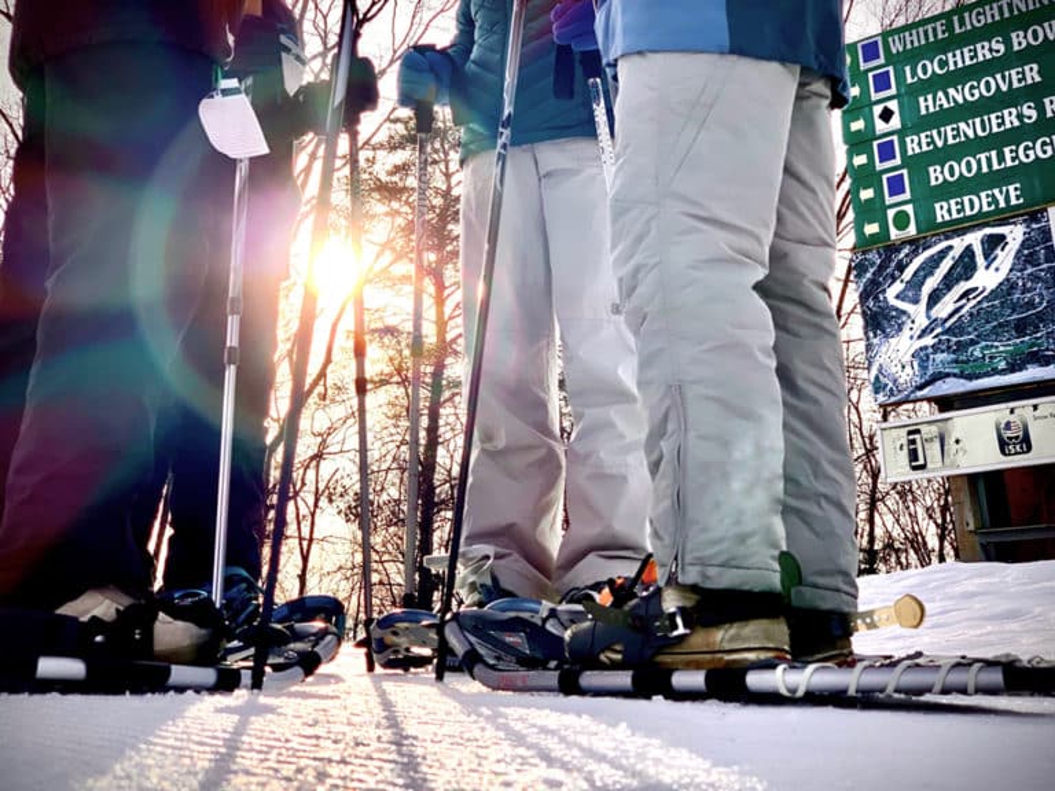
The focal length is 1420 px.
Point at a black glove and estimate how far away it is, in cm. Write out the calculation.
Pixel: (353, 98)
Endpoints: (301, 117), (377, 78)
Apparent span = √((377 − 301)² + (117 − 78)²) = 85 px
Physical span ≈ 13.3 cm
Depth = focal length × physical span / apparent span = 1420 × 13.3 / 85 = 222.2 cm
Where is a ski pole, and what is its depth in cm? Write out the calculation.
Pixel: (359, 368)
Endpoints: (353, 39), (370, 670)
Apparent span = √((370 − 353)² + (670 − 39)²) = 631 px
Physical span ≈ 106.6 cm
Depth = focal length × physical span / apparent span = 1420 × 106.6 / 631 = 239.9 cm
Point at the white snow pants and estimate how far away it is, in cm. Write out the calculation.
Pixel: (738, 320)
Endpoints: (705, 56), (767, 588)
Apparent span = √((767 − 705)² + (588 − 56)²) = 536 px
Physical span ≈ 66.7 cm
Depth = focal length × physical span / apparent span = 1420 × 66.7 / 536 = 176.7 cm
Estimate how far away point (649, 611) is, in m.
1.75
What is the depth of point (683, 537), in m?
1.69
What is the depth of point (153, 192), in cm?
203.2
